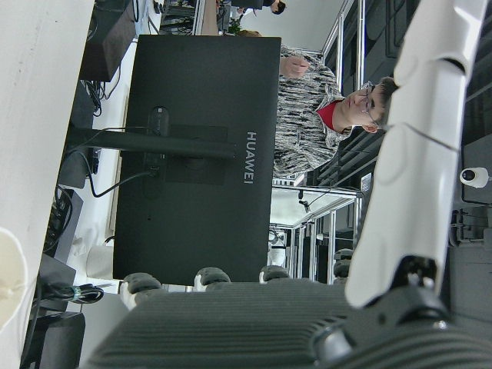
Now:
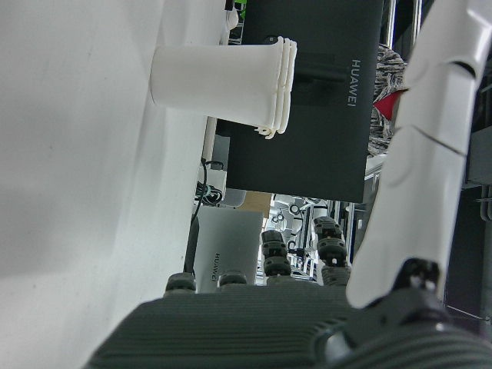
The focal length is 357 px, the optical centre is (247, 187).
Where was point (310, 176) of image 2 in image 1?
[206, 264]
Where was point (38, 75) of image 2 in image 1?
out of view
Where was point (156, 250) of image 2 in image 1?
out of view
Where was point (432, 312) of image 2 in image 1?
on the gripper
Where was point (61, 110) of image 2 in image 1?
out of view
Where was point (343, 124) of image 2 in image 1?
[239, 203]
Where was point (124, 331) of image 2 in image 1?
on the gripper
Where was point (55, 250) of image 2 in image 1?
out of view
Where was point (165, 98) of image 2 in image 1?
out of view
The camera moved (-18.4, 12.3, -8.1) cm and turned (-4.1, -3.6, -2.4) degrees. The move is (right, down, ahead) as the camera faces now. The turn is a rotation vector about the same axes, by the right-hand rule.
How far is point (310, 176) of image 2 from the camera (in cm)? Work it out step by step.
In image 1: (206, 264)
Lens distortion: small
With the camera's turn undone = (206, 264) rotated by (4.1, 3.6, 2.4) degrees = (226, 236)
Parallax in x = 226 - 310 = -84 px
Pixels from centre = 226 - 247 = -21 px
Depth = (focal length * move right - pixels from centre * move ahead) / parallax = (357 * (-18.4) - (-21) * (-8.1)) / (-84) = (-6568.8 - 170.1) / (-84) = -6738.9 / (-84) = 80.2 cm
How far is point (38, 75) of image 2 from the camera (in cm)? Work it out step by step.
In image 1: out of view, so can't triangulate
Depth by eye: about 15.6 cm
